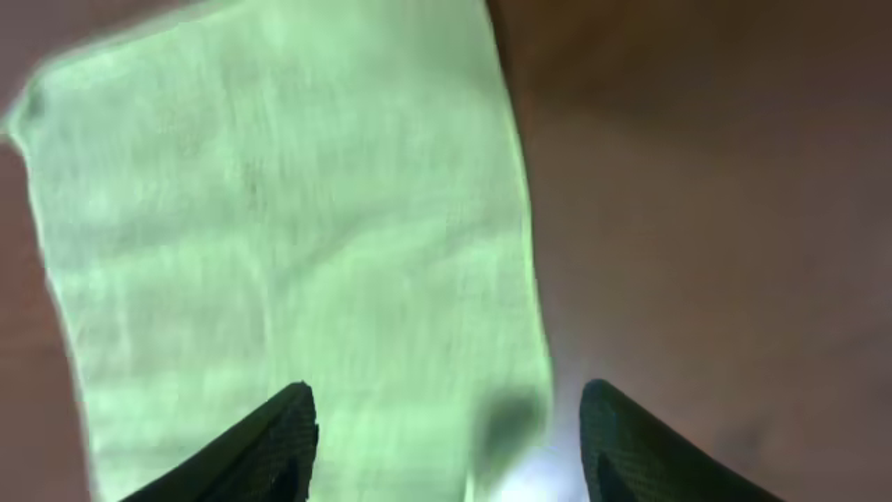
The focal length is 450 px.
### Wrist camera view: which way, up or down, to aim the gripper at the green cloth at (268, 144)?
A) up
B) down
A) up

### How far forward must the end effector still travel before its fingertips come level with the green cloth?
A) 124 mm
B) 263 mm
C) 180 mm
D) 85 mm
C) 180 mm

### How far must the arm move sideways so the gripper is aligned with the green cloth?
A) right: 98 mm
B) left: 98 mm
B) left: 98 mm

